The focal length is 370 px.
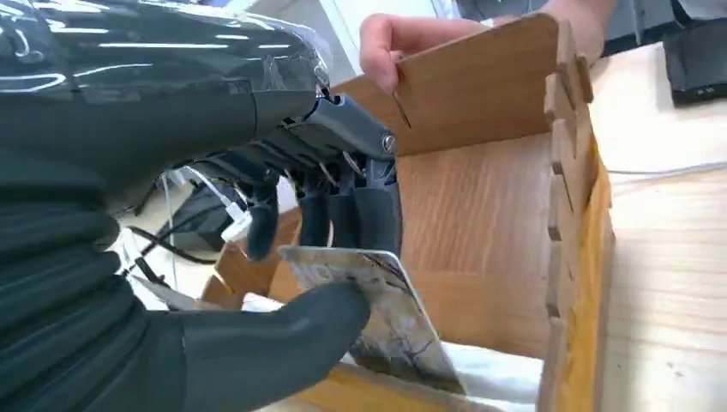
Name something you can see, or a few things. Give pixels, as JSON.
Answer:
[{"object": "brown wood-grain box", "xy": [489, 223]}, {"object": "card", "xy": [389, 322]}]

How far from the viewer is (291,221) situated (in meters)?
0.289
